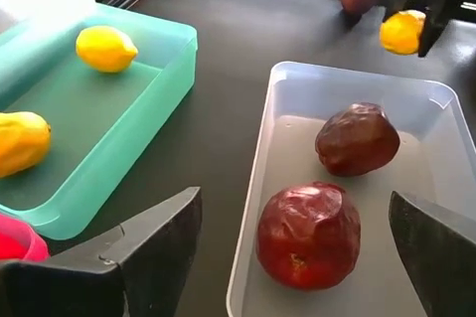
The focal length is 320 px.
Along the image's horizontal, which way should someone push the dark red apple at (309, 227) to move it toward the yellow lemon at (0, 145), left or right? left
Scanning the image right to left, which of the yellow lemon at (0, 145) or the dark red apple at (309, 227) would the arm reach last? the yellow lemon
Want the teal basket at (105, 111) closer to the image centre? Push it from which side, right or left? left
